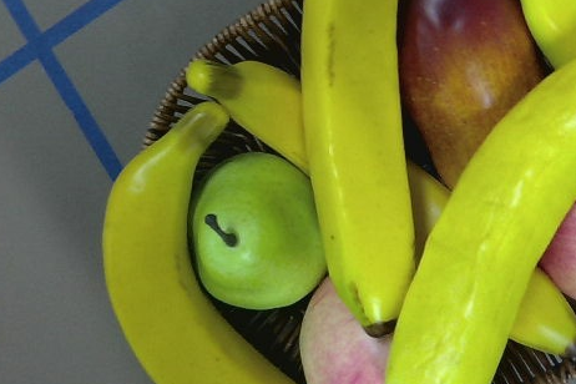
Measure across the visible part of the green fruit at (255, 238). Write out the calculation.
Actual size ≈ 6.5 cm
Endpoints: (240, 155), (269, 307)
Apparent size = √((269 - 240)² + (307 - 155)²) = 155 px
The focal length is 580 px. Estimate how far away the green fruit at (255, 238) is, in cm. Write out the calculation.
Distance = focal length × actual size / apparent size = 580 × 6.5 / 155 = 24.3 cm
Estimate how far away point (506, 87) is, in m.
0.217
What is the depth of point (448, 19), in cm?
21.8
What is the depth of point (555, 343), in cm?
21.5
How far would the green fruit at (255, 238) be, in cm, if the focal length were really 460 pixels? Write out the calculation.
Distance = focal length × actual size / apparent size = 460 × 6.5 / 155 = 19.3 cm
